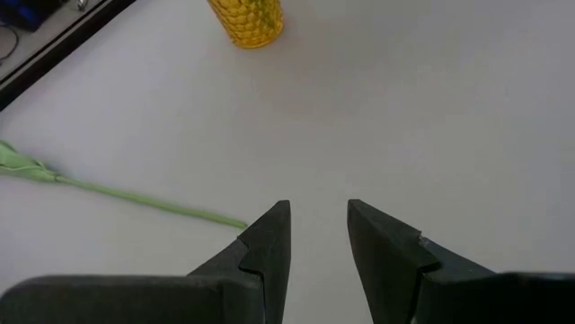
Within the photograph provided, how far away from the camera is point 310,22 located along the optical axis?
30.4cm

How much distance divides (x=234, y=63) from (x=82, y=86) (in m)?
0.17

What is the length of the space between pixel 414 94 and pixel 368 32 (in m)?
0.08

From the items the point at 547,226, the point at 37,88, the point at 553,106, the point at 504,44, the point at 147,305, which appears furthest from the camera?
the point at 37,88

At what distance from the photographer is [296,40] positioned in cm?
29.7

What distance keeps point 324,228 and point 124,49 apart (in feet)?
0.98

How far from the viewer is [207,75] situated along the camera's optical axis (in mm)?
295

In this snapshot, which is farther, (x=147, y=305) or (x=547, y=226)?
(x=547, y=226)

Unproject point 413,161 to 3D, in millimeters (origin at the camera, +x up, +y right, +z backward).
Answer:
(3, 97, -228)

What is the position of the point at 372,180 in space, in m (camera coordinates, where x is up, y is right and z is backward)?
(-0.012, 0.064, -0.227)

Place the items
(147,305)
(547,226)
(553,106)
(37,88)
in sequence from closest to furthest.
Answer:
(147,305) < (547,226) < (553,106) < (37,88)

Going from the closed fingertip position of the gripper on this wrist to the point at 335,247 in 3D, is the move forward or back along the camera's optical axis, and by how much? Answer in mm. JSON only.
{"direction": "forward", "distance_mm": 100}

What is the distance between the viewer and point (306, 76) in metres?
0.28

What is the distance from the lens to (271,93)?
0.901 feet

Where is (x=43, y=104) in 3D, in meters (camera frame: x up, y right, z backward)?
(0.064, -0.264, -0.308)

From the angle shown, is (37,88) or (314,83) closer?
(314,83)

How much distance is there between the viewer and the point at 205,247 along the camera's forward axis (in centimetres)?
22.3

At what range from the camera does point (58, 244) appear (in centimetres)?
24.0

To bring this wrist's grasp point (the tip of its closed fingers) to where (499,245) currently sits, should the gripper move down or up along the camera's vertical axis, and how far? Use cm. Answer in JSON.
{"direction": "down", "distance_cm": 3.5}

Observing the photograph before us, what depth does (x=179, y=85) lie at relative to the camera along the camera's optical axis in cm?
29.5

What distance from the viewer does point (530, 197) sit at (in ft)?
0.67

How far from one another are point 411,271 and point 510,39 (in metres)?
0.30

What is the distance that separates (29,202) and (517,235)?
0.40m

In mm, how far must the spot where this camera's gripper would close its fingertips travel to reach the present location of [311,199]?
118

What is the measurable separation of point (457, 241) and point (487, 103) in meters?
0.12

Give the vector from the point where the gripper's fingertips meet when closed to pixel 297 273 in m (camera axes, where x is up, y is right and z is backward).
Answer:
(-0.057, -0.005, -0.096)

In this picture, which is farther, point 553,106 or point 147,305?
point 553,106
